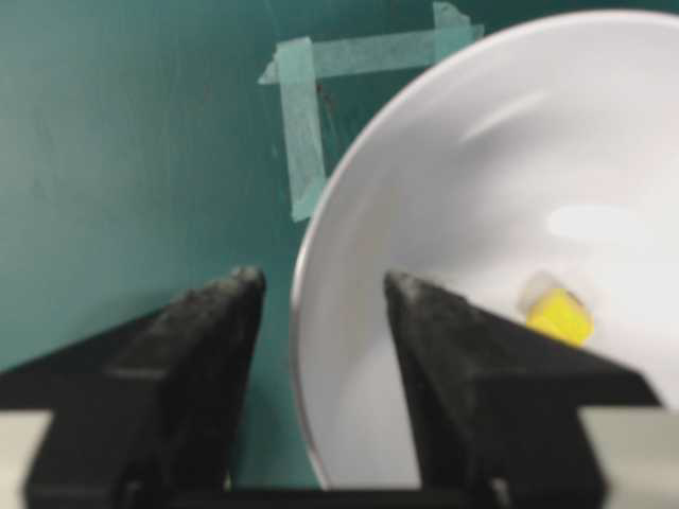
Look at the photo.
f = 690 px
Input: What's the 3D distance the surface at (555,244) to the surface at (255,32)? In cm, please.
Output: 11.7
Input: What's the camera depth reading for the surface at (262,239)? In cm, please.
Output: 22.2
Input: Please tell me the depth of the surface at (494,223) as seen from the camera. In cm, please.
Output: 20.8
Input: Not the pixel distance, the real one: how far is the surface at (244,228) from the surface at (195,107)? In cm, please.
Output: 4.2
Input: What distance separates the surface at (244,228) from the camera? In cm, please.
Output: 22.2
